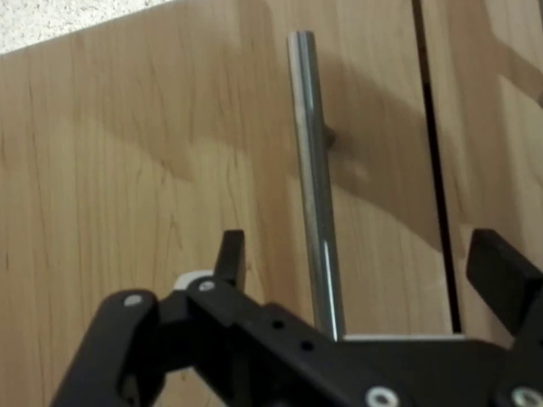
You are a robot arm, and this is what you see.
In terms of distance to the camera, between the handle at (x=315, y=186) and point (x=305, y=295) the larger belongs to point (x=305, y=295).
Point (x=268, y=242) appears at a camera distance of 202 millimeters.
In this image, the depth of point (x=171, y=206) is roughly 223 millimeters.
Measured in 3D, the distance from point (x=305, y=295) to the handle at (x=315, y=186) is 60 millimeters.
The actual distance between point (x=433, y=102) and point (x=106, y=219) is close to 182 millimeters.
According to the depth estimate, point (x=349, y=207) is 188 millimeters from the camera.
